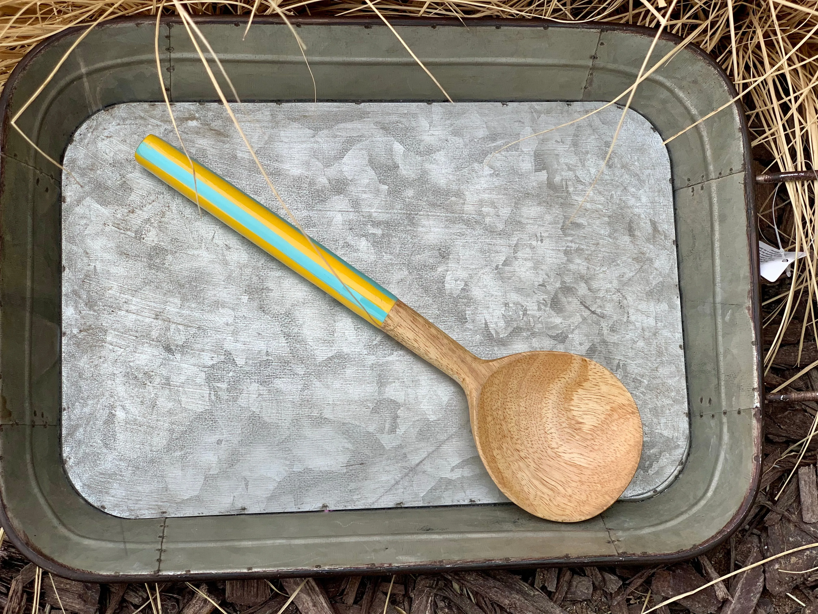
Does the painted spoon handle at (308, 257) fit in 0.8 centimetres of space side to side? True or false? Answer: false
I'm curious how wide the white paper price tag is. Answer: About 2.0 centimetres, judging by the image.
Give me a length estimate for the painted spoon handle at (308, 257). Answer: That's around 21.8 centimetres.
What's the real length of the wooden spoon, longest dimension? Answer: around 32.0 centimetres
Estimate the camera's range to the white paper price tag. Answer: Looks like 49.2 centimetres.
